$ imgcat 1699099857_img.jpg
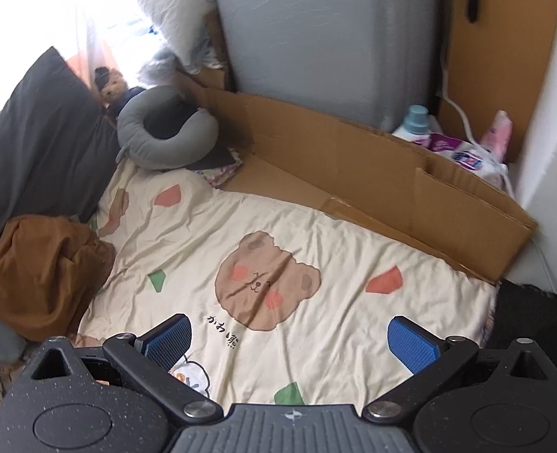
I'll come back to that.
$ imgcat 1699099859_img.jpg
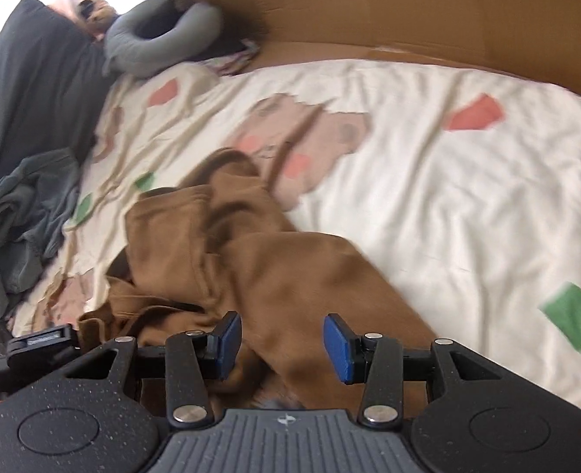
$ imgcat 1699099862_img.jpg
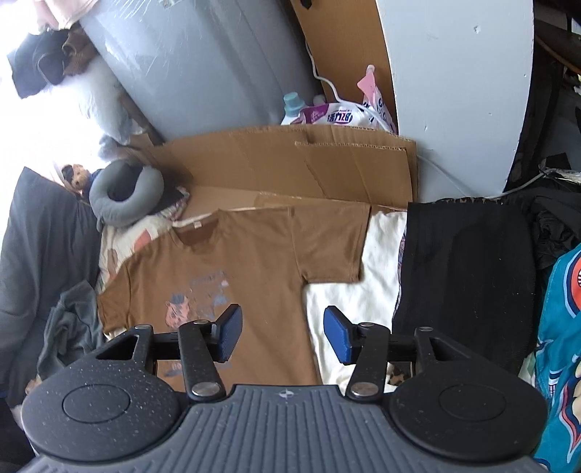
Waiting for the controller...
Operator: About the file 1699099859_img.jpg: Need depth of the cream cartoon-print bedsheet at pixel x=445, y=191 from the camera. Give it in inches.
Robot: 11.3
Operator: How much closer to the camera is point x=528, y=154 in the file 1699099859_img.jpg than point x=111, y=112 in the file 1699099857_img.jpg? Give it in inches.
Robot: 22.5
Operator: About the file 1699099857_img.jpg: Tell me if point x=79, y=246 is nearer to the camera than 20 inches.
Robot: Nope
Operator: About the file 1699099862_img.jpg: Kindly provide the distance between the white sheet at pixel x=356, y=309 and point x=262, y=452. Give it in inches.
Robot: 20.2
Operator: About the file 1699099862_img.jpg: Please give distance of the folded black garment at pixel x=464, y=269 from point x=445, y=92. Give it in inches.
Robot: 11.7
